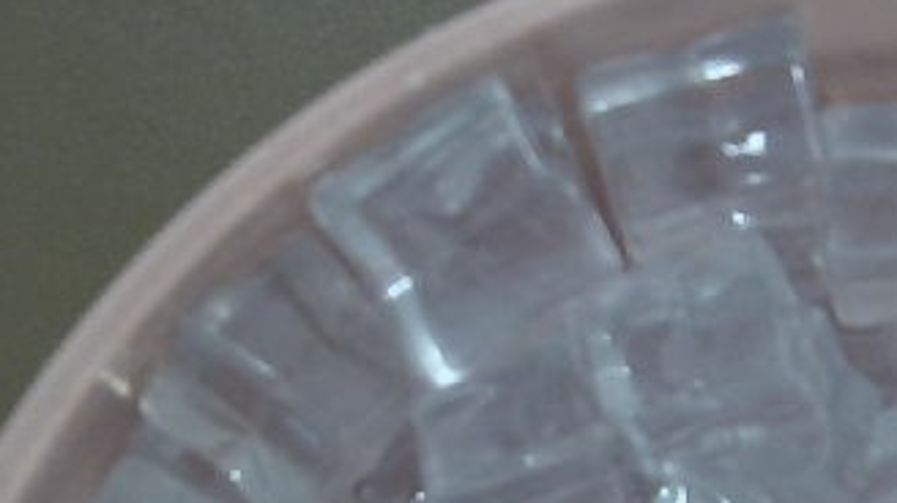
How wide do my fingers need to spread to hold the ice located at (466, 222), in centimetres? 3.3 cm
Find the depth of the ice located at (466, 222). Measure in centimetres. 17.5 cm
